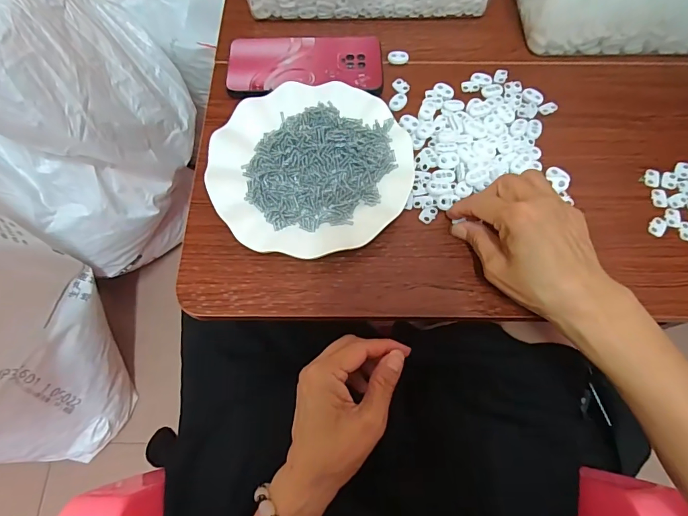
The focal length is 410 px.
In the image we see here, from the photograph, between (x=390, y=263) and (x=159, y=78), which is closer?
(x=390, y=263)

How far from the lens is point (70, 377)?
654 mm

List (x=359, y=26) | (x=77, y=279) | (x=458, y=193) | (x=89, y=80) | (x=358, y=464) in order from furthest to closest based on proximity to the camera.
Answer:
(x=77, y=279) > (x=89, y=80) > (x=359, y=26) > (x=458, y=193) > (x=358, y=464)

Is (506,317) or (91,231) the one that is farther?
(91,231)

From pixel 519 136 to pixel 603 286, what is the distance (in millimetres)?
183

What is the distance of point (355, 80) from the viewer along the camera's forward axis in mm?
428

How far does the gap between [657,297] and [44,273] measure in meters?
0.753

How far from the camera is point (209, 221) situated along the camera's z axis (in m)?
0.376

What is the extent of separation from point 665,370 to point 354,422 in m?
0.213

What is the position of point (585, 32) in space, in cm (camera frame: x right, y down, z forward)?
(25.5, -23.8, 43.2)

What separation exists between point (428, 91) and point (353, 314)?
0.829 ft

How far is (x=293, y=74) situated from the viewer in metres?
0.432

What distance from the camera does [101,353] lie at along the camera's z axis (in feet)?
2.328

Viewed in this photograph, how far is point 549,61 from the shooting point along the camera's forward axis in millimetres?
445

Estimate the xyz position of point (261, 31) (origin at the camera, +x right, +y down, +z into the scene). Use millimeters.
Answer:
(-97, -266, 479)

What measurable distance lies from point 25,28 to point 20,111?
97 mm

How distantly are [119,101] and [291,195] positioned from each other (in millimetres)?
391

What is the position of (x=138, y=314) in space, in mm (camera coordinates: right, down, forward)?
(-432, 118, 861)

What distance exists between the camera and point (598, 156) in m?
0.404

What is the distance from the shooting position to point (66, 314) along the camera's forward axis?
2.121ft

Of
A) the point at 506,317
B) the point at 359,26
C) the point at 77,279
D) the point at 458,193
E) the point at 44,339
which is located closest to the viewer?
the point at 506,317

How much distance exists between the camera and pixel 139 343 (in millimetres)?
871

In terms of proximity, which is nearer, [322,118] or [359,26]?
[322,118]
